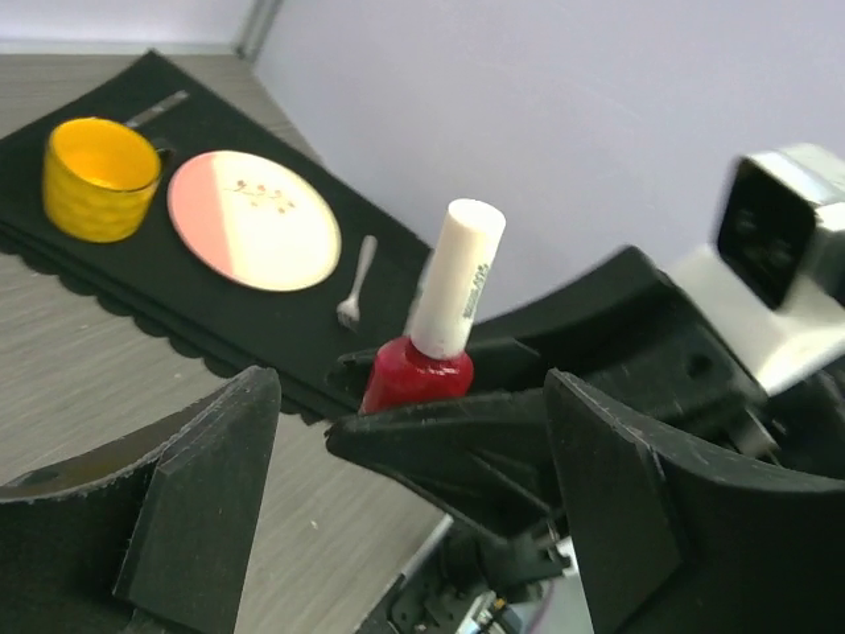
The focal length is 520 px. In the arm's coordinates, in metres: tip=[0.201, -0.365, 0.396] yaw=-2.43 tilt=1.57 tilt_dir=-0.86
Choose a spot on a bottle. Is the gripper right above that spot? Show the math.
Bottle: at (424, 366)
Going straight down, the gripper lands at: (396, 396)
Offset right in the picture ≈ 0.003 m
Offset up in the picture ≈ 0.007 m
Picture right, in the arm's axes = (cos(yaw), sin(yaw)) = (cos(-2.43), sin(-2.43)) = (-0.757, -0.653)
Picture up, in the arm's axes = (-sin(yaw), cos(yaw)) = (0.653, -0.757)
Move = offset right × picture right + offset up × picture up = 0.003 × (-0.757, -0.653) + 0.007 × (0.653, -0.757) = (0.002, -0.007) m
Goal = tip + move = (0.201, -0.365) + (0.002, -0.007) = (0.203, -0.372) m
Length of the move = √(0.002² + (-0.007)²) = 0.007 m
Lined up (within 0.02 m)? 0.007 < 0.02, so yes
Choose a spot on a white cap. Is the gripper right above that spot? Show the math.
White cap: at (473, 225)
Going straight down, the gripper lands at: (396, 396)
Offset right in the picture ≈ -0.012 m (measured parallel to the ground, though from here the point appears right of the landing spot)
Offset up in the picture ≈ 0.018 m
Picture right, in the arm's axes = (cos(yaw), sin(yaw)) = (cos(-2.43), sin(-2.43)) = (-0.757, -0.653)
Picture up, in the arm's axes = (-sin(yaw), cos(yaw)) = (0.653, -0.757)
Move = offset right × picture right + offset up × picture up = -0.012 × (-0.757, -0.653) + 0.018 × (0.653, -0.757) = (0.021, -0.006) m
Goal = tip + move = (0.201, -0.365) + (0.021, -0.006) = (0.222, -0.371) m
Length of the move = √(0.021² + (-0.006)²) = 0.022 m
Lined up (within 0.02 m)? 0.022 ≥ 0.02, so no
